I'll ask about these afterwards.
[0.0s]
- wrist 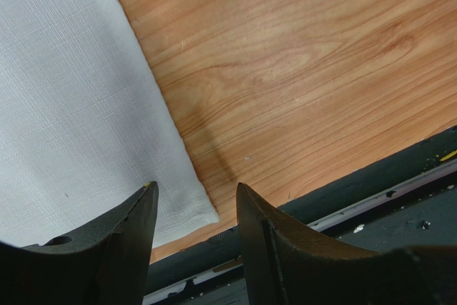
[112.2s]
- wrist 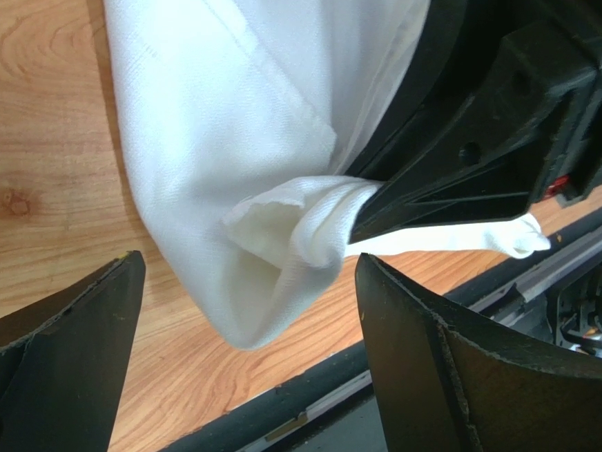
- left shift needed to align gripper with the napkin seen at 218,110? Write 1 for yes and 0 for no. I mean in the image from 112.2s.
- 1
